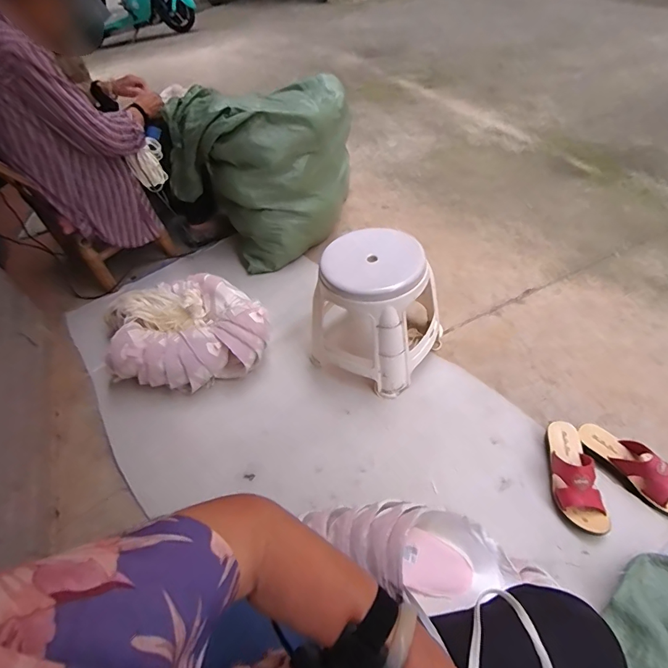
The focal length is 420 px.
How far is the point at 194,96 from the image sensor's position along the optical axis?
1273 millimetres

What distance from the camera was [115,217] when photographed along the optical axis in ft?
4.33

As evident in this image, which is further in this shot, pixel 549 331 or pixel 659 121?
pixel 659 121

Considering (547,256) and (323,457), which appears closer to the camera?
(323,457)

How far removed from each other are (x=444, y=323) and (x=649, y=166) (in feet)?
4.12

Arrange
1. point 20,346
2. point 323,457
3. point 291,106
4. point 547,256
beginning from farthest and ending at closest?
point 547,256
point 291,106
point 20,346
point 323,457

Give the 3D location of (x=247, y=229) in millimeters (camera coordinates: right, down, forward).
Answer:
(-275, -332, 1354)

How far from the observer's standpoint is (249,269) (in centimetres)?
142.8

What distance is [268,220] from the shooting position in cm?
132.1

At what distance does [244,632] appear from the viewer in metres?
0.50

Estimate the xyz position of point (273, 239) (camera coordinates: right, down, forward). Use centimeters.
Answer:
(-19.4, -30.5, 136.4)

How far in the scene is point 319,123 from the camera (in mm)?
1264

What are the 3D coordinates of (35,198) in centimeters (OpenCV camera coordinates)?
(-92.1, -41.8, 130.9)

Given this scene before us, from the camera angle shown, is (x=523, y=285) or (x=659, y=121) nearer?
(x=523, y=285)

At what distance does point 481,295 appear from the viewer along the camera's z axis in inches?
51.13

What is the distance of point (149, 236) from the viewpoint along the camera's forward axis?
1.44m

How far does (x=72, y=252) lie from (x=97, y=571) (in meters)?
1.59

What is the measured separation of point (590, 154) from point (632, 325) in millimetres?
1009

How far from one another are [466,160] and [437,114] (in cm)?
47.0

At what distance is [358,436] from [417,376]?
0.760 feet

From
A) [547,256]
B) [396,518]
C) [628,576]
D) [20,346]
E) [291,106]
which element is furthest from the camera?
[547,256]

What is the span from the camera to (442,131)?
1.99 meters

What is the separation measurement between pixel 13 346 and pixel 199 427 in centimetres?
50.8
